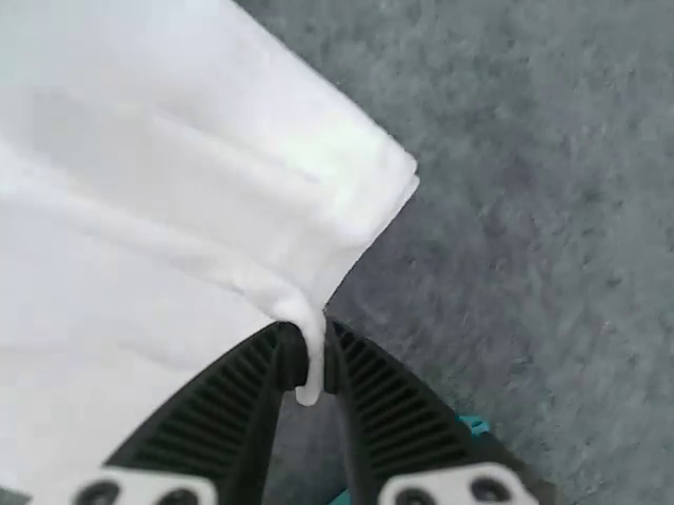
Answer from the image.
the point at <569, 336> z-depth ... 8.9 inches
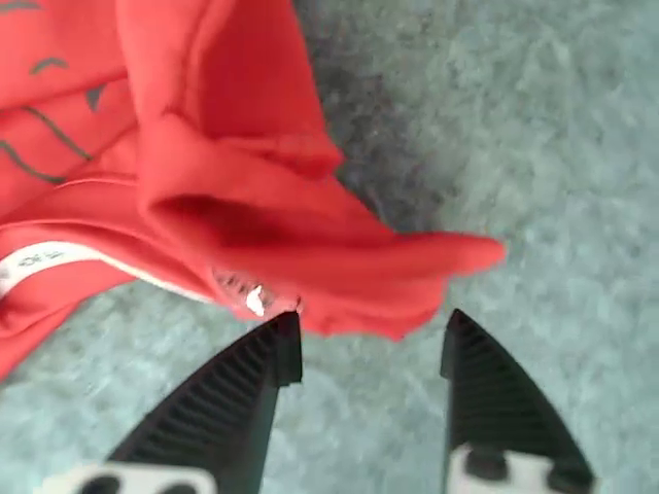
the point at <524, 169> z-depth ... 6.7 inches
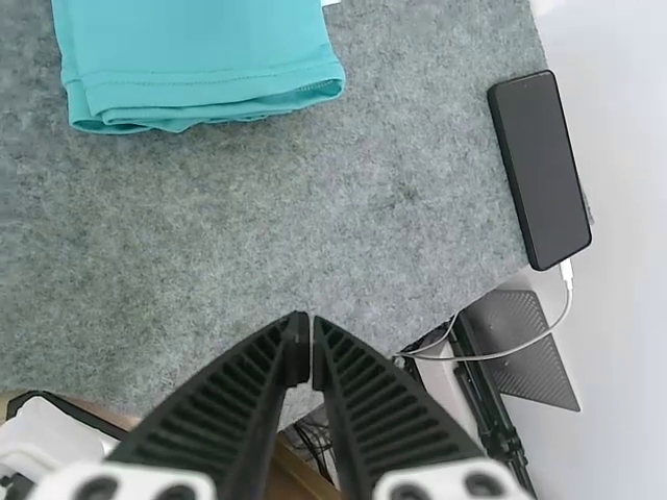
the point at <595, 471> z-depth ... 41.6 inches
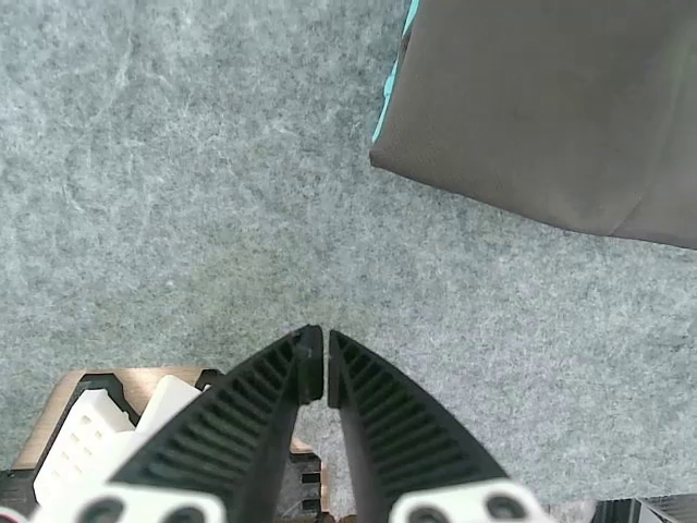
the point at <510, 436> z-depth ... 10.7 inches
